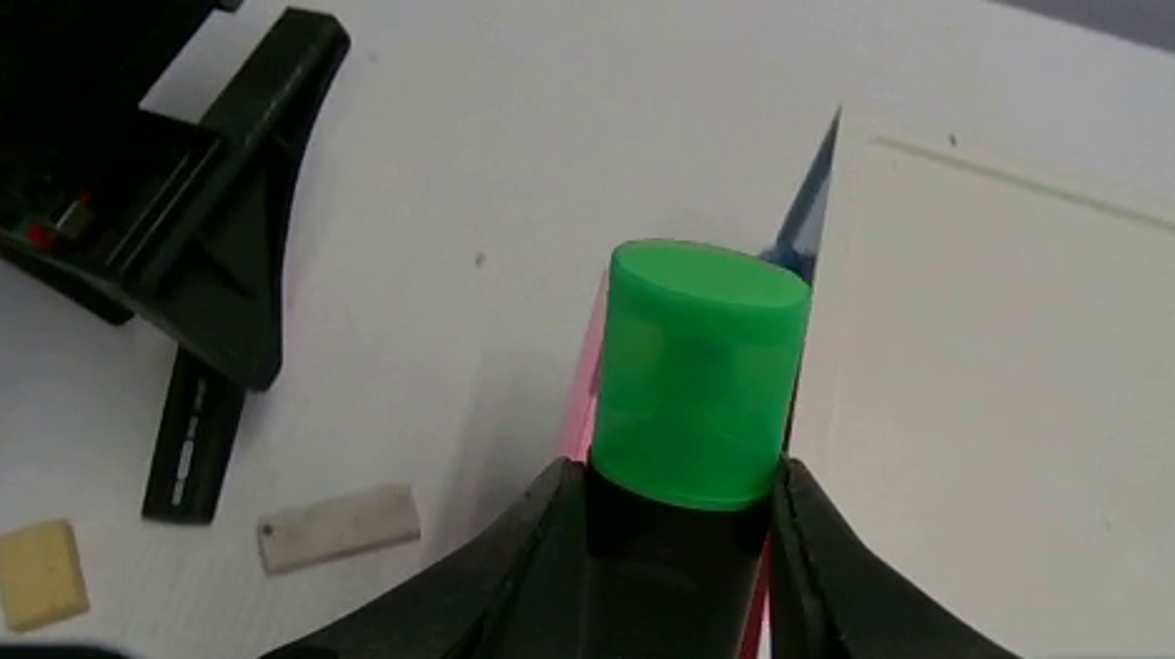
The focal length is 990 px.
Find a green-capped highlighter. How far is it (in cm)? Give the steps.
Pixel: (702, 349)
Edge pixels: (590, 514), (765, 533)
Apparent size = sqrt((765 - 590)**2 + (533 - 514)**2) = 176 px
Physical size ~ 2.2 cm
Distance from the camera = focal length * physical size / apparent size = 990 * 2.2 / 176 = 12.4 cm
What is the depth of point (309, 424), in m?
0.384
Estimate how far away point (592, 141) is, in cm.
47.2
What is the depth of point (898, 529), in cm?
24.4
